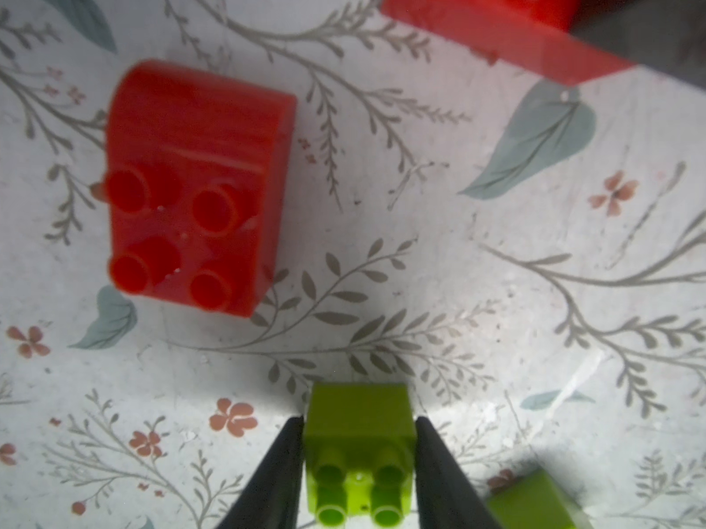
Prompt: Which is the far one, the lime green lego brick at [360, 439] or the red brick at [193, 191]? Tell me briefly.
Response: The lime green lego brick is the farther one.

Prompt: Which is the far one, the surface at [397, 74] or the surface at [610, 324]? Tell me briefly.
Response: The surface at [610, 324] is the farther one.

Prompt: Between the lime green lego brick at [360, 439] and the red brick at [193, 191], how far is it (centimetres)? Tell me briefly.
Response: Approximately 7.1 cm.

Prompt: Kindly provide the distance between the surface at [196, 331] and the surface at [548, 296]. Use centimetres. Tell me briefly.
Response: Somewhere around 10.6 cm.

Prompt: does the surface at [587, 132] exceed 10 cm in distance from the camera
Response: no

Prompt: Estimate the camera's range to the surface at [196, 331]. Use centimetres. Tell me briefly.
Response: The camera is 9.2 cm from the surface at [196, 331].

Prompt: How much distance separates the camera from the surface at [414, 279] (centimetres)? Tell me briefly.
Response: Roughly 8.5 cm from the viewpoint.

Prompt: Estimate how far from the lens the surface at [400, 290] is. Use centimetres. Tell me briefly.
Response: 8.6 cm, roughly.

